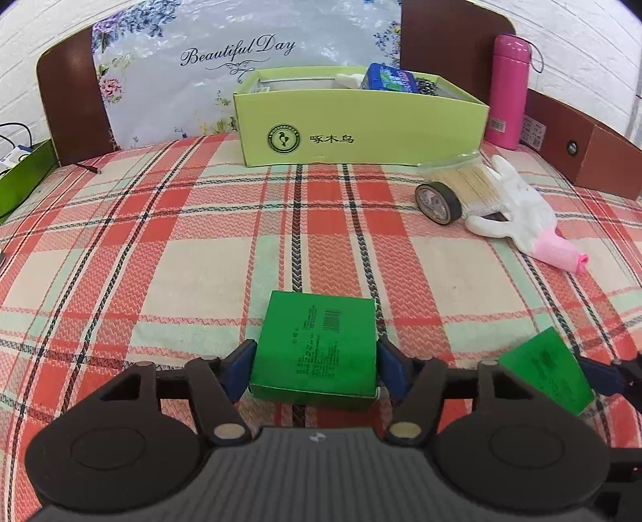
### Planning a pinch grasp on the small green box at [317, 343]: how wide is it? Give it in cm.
5.6 cm

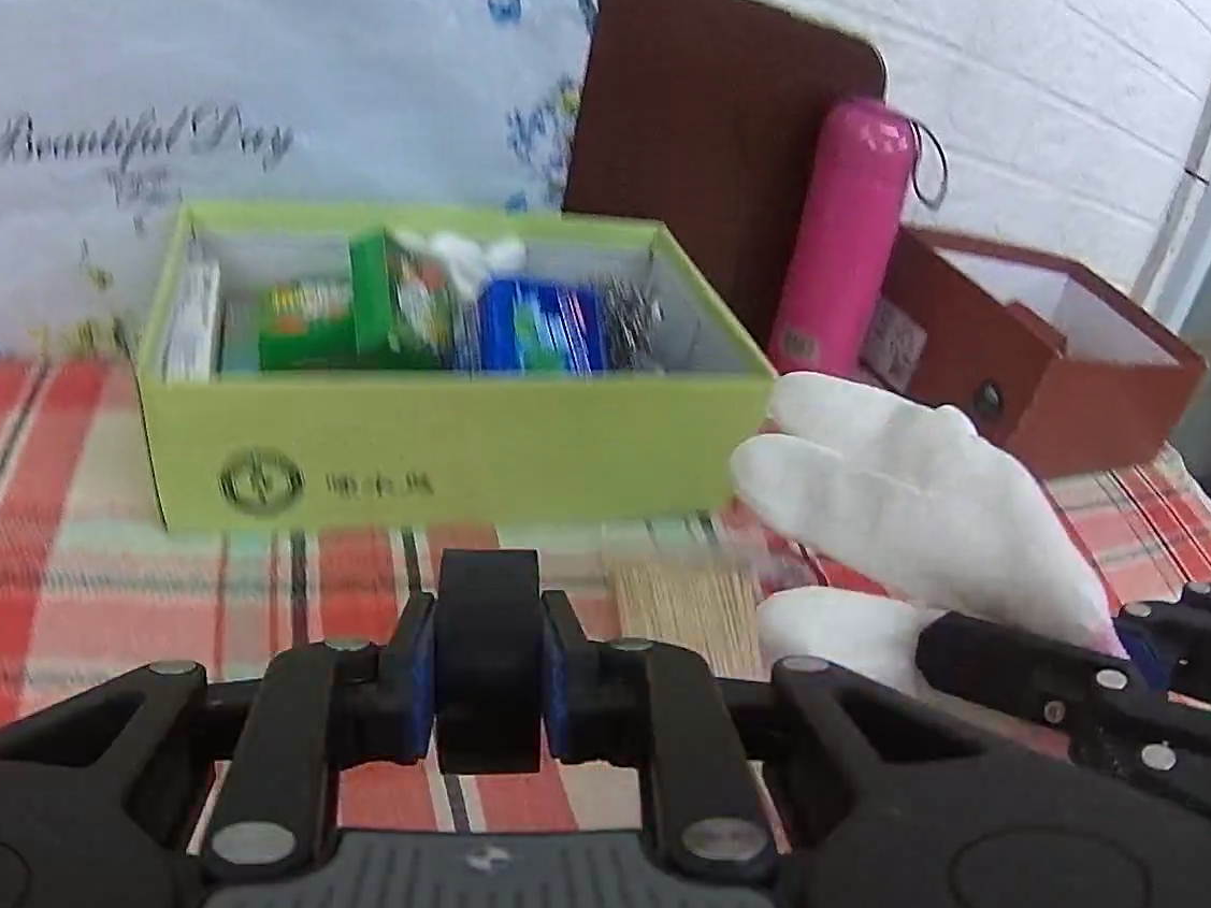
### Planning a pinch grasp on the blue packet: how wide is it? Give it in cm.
5.5 cm

